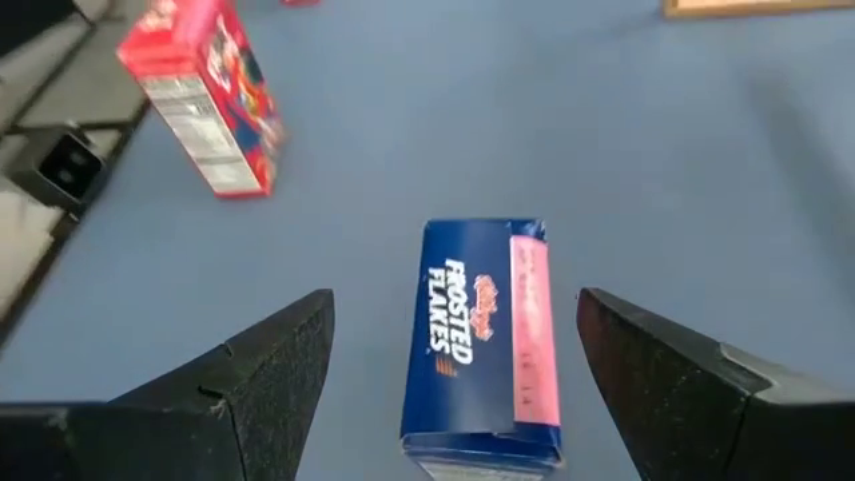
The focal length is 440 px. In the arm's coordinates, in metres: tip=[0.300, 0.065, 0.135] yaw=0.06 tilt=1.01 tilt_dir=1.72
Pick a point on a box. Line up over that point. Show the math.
Box: at (482, 418)
Going straight down, the gripper lands at: (469, 337)
Gap right in the image ≈ 0.002 m
Gap up in the image ≈ -0.021 m
Image right, in the arm's axes = (cos(yaw), sin(yaw)) = (cos(0.06), sin(0.06)) = (0.998, 0.060)
Image up, in the arm's axes = (-sin(yaw), cos(yaw)) = (-0.060, 0.998)
Move = gap right * image right + gap up * image up = 0.002 * (0.998, 0.060) + (-0.021) * (-0.060, 0.998) = (0.003, -0.021) m
Goal = tip + move = (0.300, 0.065) + (0.003, -0.021) = (0.303, 0.044) m
Length of the move = sqrt(0.003^2 + (-0.021)^2) = 0.021 m
Lined up before the move (within 0.02 m)? 0.021 >= 0.02, so no
